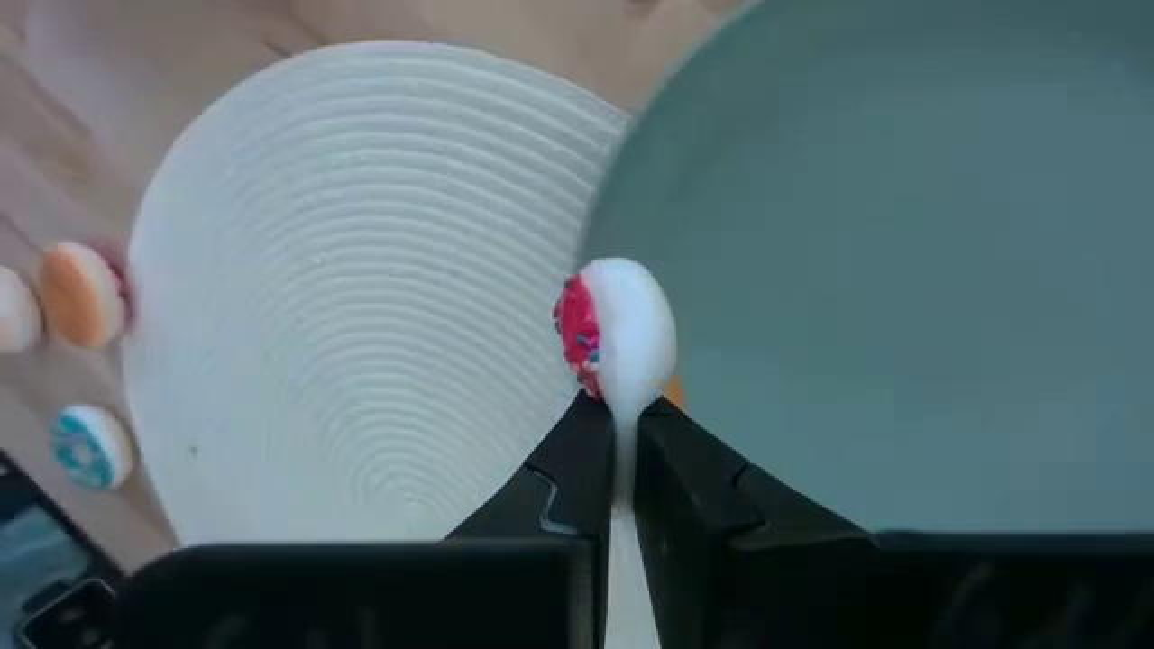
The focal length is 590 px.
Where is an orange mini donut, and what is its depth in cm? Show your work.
Pixel: (85, 312)
Edges: (82, 246), (82, 347)
Apparent size = 347 - 246 = 101 px
Physical size ≈ 4.7 cm
Distance from the camera = focal length × physical size / apparent size = 590 × 4.7 / 101 = 27.5 cm
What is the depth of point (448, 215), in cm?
19.4
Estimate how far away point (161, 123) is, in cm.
23.7
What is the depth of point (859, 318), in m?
0.151
